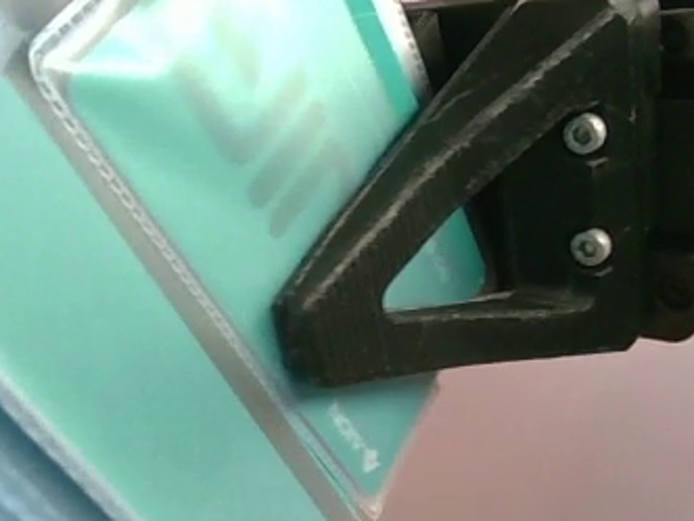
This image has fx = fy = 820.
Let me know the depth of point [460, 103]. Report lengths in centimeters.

It's 12.9 centimeters away.

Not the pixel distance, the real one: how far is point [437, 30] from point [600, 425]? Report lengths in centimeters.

Estimated: 65.5 centimeters.

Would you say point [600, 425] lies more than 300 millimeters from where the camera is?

yes

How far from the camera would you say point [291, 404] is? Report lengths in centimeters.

It's roughly 10.7 centimeters from the lens.

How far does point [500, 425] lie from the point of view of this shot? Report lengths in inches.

Estimated at 30.5 inches.

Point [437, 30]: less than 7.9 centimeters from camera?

no

